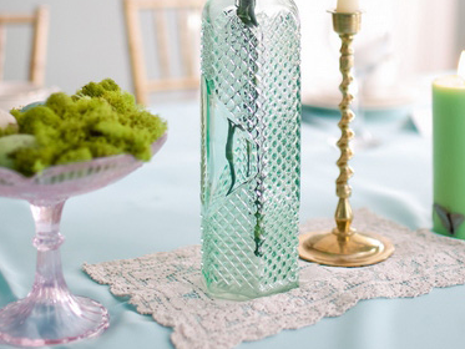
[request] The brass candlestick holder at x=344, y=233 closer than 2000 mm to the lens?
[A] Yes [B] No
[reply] [A]
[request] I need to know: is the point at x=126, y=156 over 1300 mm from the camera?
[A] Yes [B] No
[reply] [B]
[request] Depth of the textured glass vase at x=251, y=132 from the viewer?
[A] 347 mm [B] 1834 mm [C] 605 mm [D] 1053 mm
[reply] [D]
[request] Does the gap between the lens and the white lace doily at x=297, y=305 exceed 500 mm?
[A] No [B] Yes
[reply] [B]
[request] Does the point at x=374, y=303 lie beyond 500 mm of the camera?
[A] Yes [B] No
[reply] [A]
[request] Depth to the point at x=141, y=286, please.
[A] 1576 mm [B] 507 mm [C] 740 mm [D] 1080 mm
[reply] [D]
